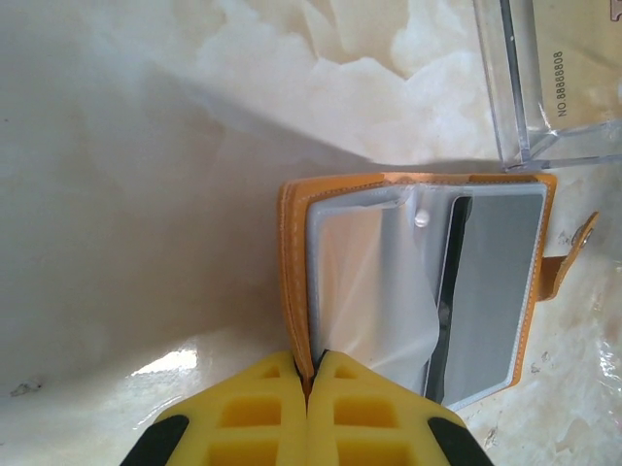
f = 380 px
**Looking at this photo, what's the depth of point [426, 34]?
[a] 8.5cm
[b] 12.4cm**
b

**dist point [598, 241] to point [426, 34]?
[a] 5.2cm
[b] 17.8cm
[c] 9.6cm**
b

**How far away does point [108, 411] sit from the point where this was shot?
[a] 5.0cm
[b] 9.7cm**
b

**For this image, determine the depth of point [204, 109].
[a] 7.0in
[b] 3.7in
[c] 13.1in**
b

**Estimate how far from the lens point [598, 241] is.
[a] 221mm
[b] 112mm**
a

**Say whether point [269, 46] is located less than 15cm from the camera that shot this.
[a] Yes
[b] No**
a

